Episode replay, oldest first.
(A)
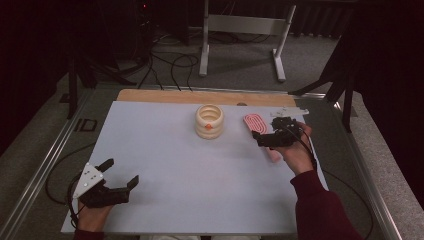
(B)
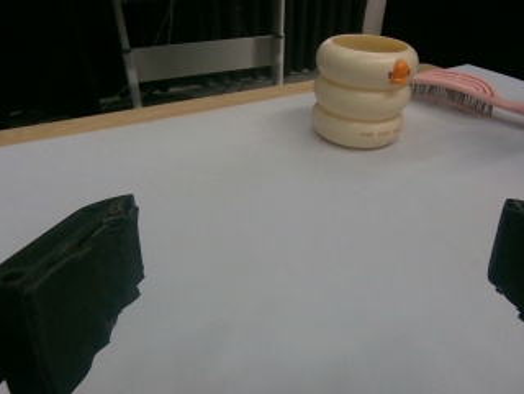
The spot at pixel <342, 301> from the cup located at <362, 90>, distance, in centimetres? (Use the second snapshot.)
21.2 cm
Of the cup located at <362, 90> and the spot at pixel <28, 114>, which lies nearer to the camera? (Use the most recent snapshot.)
the cup located at <362, 90>
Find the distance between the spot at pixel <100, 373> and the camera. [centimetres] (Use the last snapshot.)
18.5 cm
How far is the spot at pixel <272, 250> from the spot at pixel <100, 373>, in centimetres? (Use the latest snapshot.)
12.6 cm
